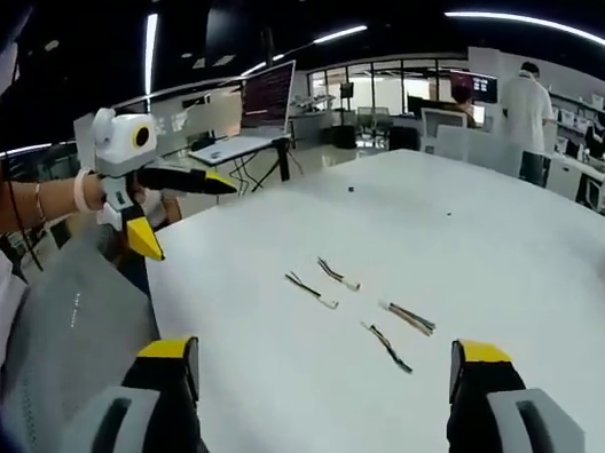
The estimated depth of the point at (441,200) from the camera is 55 cm.
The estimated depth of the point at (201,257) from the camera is 44 cm.
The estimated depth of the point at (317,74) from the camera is 547 cm.
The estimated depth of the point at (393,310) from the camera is 28 cm.
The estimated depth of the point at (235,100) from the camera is 504 cm.
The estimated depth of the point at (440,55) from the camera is 383 cm.
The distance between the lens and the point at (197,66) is 423 cm.
